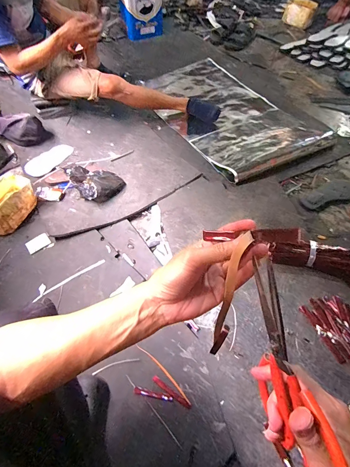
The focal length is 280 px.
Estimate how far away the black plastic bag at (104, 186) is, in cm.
108.6
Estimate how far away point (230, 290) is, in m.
0.33
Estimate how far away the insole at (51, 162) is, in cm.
121.7
